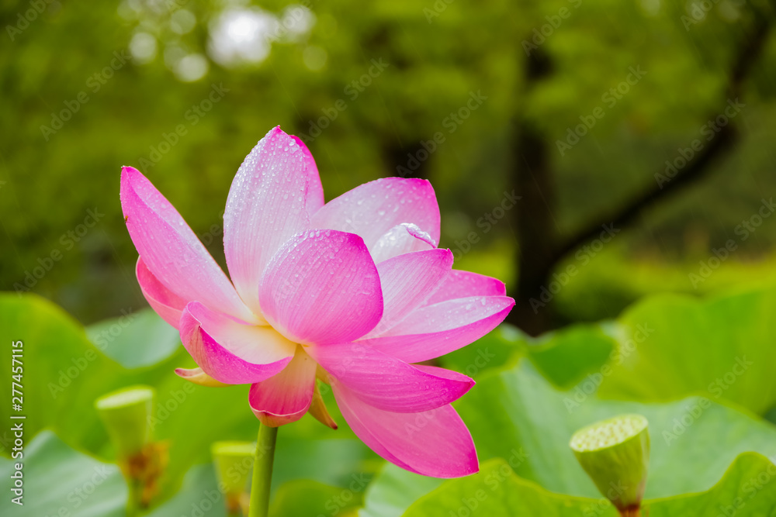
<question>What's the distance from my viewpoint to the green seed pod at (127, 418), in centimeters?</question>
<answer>About 117.5 centimeters from the camera.</answer>
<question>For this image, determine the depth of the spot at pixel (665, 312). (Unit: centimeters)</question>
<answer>It's 136.6 centimeters away.</answer>
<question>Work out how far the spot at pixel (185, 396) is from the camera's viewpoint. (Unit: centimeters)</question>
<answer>Depth: 125.8 centimeters.</answer>
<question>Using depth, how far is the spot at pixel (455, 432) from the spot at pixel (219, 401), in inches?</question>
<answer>Best guess: 12.5 inches.</answer>
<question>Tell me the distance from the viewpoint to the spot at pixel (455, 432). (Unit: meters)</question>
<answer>Roughly 1.117 meters from the viewpoint.</answer>
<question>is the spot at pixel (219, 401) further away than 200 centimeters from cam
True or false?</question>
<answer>False.</answer>
